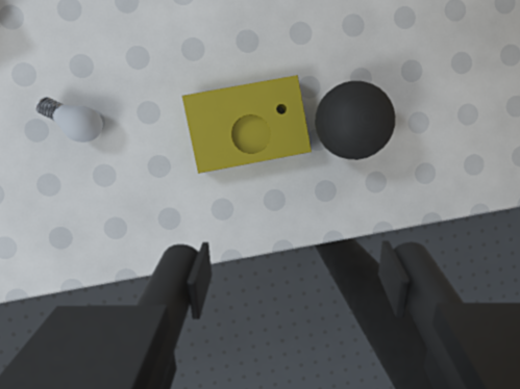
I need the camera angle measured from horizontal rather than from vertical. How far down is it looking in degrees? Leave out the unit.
81

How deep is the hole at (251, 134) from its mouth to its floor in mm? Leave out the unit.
6

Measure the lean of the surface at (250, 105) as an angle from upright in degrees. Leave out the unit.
90

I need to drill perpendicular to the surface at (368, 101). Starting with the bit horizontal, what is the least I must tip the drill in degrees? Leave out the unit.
66

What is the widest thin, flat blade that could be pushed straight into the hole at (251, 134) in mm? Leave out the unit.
29

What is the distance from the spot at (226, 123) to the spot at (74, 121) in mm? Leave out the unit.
104

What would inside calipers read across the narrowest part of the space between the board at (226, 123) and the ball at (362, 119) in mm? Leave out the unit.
6

